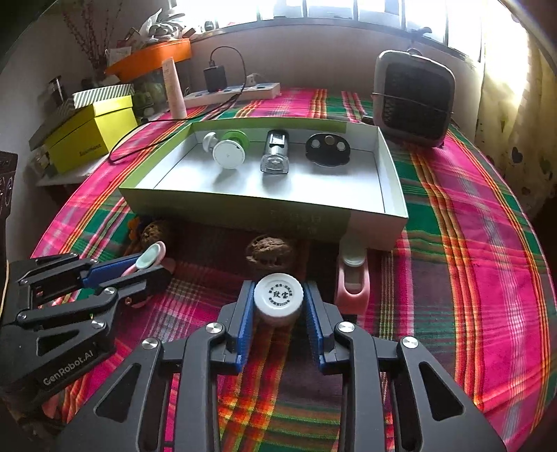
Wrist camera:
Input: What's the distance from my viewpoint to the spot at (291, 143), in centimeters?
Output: 24.3
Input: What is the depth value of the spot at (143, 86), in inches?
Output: 16.7
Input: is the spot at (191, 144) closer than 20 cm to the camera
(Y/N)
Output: N
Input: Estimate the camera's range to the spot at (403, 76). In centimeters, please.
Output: 18.1
